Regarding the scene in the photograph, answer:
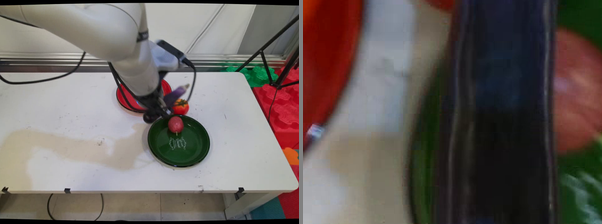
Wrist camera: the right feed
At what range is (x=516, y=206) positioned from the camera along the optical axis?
0.16 metres

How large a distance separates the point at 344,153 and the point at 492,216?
23.3 centimetres

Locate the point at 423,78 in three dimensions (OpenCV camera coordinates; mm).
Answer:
(-16, -19, 390)

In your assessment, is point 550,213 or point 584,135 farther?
point 584,135

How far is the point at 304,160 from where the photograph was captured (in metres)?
0.38

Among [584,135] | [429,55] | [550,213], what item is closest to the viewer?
[550,213]

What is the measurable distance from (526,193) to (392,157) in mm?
225

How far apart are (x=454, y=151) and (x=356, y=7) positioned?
214mm

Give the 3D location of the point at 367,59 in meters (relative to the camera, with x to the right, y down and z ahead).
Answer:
(-0.049, -0.030, 0.393)

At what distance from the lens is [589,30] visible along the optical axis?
15.29 inches

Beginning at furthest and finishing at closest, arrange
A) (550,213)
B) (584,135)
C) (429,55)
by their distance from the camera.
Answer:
(429,55) > (584,135) > (550,213)

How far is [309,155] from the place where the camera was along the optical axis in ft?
1.25

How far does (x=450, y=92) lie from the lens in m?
0.17

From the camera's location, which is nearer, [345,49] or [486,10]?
[486,10]

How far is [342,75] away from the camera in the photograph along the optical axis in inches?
13.93

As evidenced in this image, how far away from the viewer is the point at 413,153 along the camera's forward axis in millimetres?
354

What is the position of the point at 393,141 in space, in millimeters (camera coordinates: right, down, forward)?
(-33, 16, 383)

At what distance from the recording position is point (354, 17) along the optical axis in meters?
0.36

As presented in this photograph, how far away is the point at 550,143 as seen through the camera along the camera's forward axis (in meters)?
0.17

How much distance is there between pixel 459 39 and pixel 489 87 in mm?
14

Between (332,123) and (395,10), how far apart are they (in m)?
0.07

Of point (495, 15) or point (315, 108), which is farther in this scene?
point (315, 108)

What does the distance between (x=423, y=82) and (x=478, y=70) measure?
0.22 m
